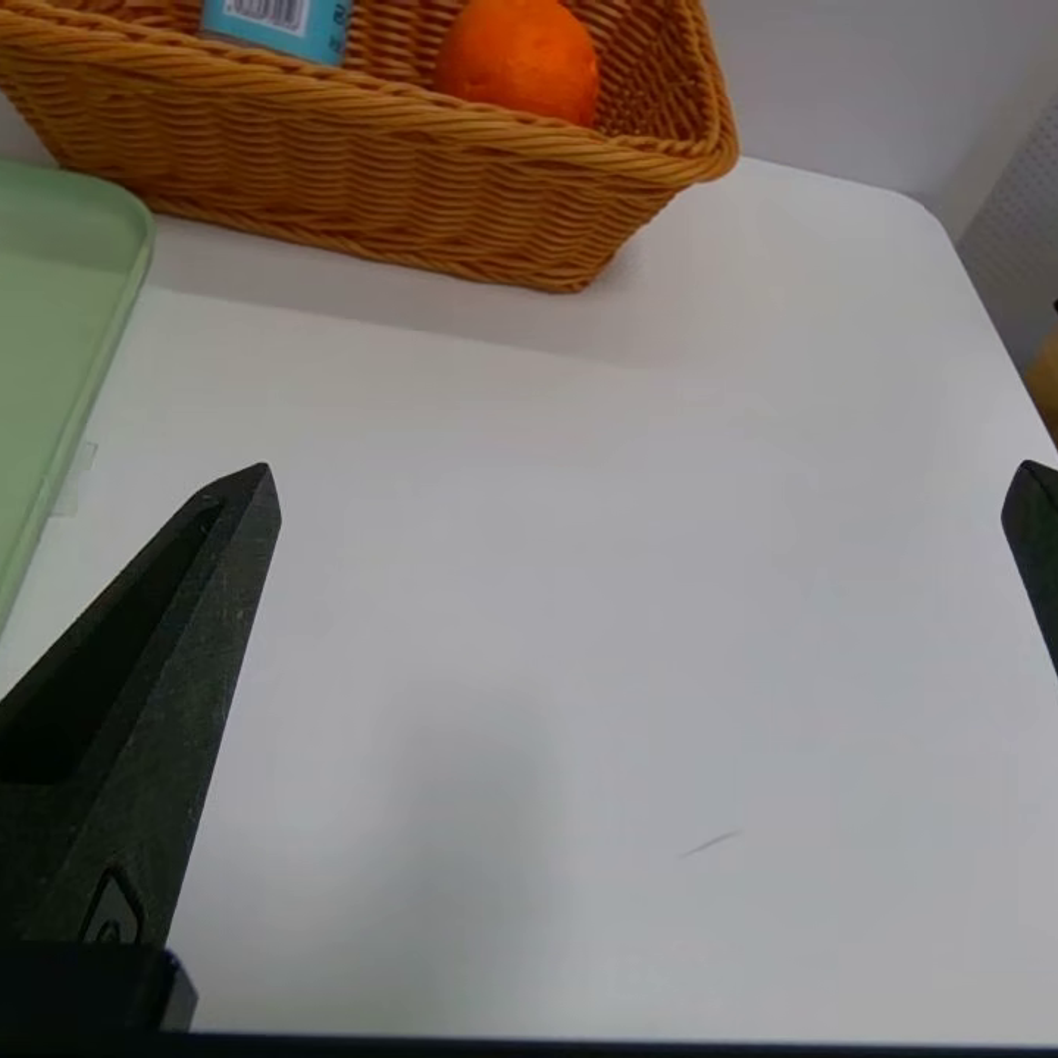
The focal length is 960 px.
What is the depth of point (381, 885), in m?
0.243
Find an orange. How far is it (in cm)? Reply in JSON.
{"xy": [519, 63], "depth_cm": 38.9}
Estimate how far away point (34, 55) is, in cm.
31.3
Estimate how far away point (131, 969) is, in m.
0.063
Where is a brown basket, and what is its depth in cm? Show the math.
Position in the image: (271, 144)
Edges: (44, 145), (736, 145)
Size in the image = 736 - 44 = 692 px
Actual size ≈ 26.5 cm
Distance = focal length · actual size / size in the image = 960 · 26.5 / 692 = 36.8 cm
